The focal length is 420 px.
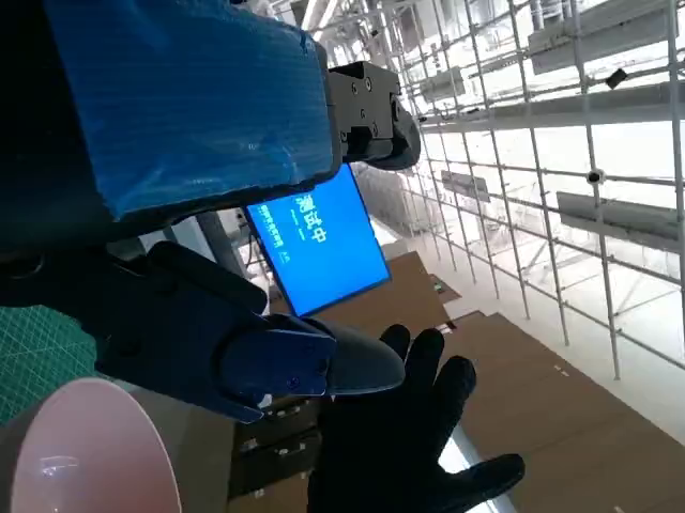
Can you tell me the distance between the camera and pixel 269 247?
49.64 inches

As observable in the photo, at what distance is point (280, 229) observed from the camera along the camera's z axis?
1256mm

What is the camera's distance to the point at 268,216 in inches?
48.78

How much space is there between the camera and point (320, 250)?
51.21 inches

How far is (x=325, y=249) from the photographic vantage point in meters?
1.30

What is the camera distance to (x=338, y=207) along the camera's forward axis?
4.211 ft

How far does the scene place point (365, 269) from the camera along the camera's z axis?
1.35 meters

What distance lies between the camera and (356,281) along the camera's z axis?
1.35 meters

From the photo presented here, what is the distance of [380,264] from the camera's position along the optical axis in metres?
1.36

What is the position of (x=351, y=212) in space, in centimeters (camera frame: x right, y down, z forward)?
(3.2, -14.6, 129.7)
